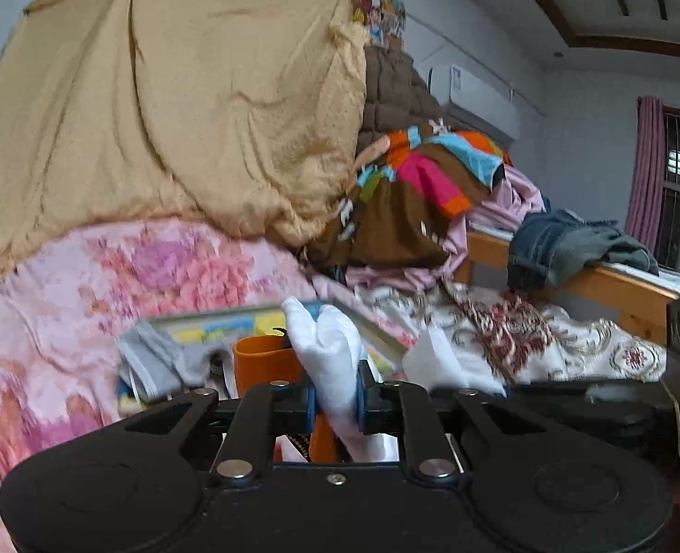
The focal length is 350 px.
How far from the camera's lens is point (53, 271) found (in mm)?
463

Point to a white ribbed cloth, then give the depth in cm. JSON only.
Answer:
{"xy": [333, 351], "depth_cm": 11.8}

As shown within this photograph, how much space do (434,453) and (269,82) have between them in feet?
3.736

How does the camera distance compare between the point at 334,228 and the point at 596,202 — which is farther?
the point at 596,202

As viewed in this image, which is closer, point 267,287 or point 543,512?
point 543,512

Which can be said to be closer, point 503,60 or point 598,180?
point 503,60

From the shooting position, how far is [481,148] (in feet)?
2.432

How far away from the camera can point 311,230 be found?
2.586 feet

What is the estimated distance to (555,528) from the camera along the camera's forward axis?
3.6 cm

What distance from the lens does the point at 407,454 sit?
6.4cm

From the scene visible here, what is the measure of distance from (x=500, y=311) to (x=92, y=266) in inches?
28.24

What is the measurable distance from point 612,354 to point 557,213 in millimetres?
351

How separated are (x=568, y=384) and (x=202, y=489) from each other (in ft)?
0.758

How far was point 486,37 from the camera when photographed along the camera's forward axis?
1818 millimetres

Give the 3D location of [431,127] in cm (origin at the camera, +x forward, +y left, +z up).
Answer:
(86.0, -25.0, 40.9)

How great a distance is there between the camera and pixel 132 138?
2.346 ft

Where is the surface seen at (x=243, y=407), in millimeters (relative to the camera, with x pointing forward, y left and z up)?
(85, 26, -35)

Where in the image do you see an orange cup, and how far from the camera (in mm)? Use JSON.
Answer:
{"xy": [264, 360], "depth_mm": 159}

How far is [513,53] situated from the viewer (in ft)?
6.686
